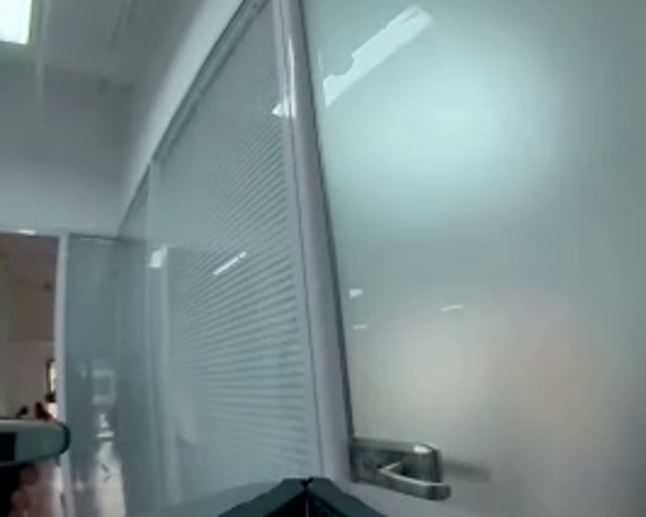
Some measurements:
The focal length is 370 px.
Input: Tell me by how much the point at [222, 226] is farther from the camera than the handle at [406, 472]. Measure in millimeters.
Output: Approximately 528 mm.
Input: I'd like to know the distance between the handle at [406, 472] and the point at [622, 166]. Measure in millimeters.
Output: Approximately 475 mm.
Input: Tell me the distance between the camera and the point at [622, 166]. Measure in millimeters.
Output: Approximately 324 mm.
Input: Could you estimate how far the point at [331, 302] is from the camera, in millimeters?
Output: Approximately 639 mm.
